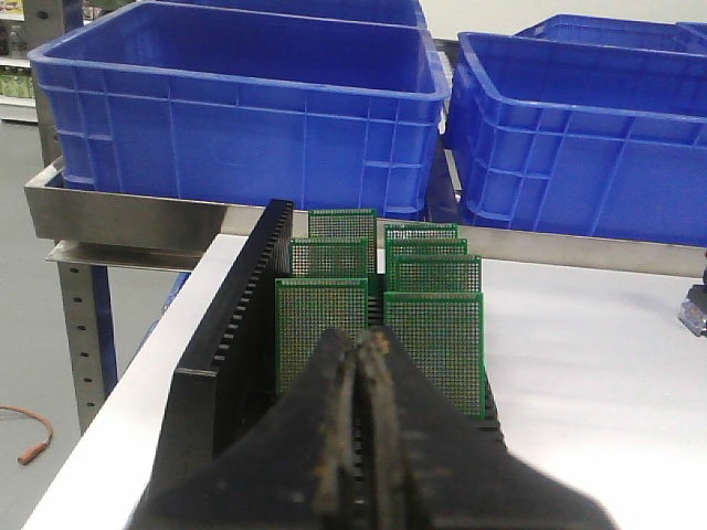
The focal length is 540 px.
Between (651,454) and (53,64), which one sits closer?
(651,454)

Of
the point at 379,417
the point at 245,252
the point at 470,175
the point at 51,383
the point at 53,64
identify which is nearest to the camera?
the point at 379,417

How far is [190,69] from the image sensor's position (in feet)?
2.76

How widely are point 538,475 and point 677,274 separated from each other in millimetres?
659

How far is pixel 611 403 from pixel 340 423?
1.263 feet

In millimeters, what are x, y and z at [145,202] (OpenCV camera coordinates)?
(-232, -42, 605)

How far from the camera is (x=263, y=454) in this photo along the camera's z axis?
6.8 cm

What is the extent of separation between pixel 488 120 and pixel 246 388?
37.9 centimetres

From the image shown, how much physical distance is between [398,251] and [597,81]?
23.21 inches

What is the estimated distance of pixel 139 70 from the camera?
534 millimetres

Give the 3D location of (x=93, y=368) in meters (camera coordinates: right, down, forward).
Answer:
(-0.412, 0.201, 0.861)

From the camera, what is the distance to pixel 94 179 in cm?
60.3

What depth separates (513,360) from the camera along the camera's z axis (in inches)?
17.56

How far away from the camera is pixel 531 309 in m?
0.52

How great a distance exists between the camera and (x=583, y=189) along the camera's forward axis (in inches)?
23.22

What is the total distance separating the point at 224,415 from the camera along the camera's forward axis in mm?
285

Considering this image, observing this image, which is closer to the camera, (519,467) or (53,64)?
(519,467)

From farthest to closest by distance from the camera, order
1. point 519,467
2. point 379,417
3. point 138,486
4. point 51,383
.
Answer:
point 51,383, point 138,486, point 379,417, point 519,467

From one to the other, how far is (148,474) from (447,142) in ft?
2.12

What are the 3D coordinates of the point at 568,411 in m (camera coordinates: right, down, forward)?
(0.154, 0.123, 0.394)

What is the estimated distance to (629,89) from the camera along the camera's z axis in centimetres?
82.6

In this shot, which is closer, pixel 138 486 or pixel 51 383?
pixel 138 486

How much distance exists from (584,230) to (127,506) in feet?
1.72
